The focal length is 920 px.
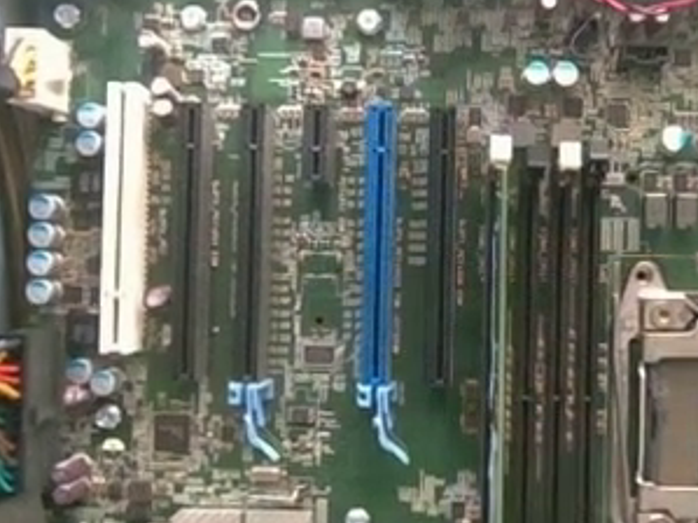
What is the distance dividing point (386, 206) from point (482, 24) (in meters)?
0.070

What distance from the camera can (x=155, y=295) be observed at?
306 millimetres

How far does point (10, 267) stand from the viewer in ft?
1.055

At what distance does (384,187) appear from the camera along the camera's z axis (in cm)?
30.0

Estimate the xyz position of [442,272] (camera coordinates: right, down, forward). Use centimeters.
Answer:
(3.1, 0.3, 30.0)

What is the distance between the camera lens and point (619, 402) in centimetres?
29.3

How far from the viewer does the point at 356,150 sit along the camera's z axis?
30.8 centimetres

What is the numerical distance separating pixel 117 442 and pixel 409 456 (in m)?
0.096

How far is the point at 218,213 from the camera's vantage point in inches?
12.33

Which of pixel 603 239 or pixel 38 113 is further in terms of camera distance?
pixel 38 113

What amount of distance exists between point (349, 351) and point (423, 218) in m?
0.050

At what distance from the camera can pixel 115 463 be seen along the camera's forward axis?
316 millimetres

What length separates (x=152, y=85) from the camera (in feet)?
0.998

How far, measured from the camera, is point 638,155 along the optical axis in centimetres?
29.6

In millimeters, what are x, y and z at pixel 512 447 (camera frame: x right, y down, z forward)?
(54, 61, 298)

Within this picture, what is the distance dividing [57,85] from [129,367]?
0.095m

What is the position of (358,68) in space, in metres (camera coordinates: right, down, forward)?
(0.004, -0.064, 0.308)

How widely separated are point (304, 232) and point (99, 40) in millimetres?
94

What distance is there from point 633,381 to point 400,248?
0.291 feet
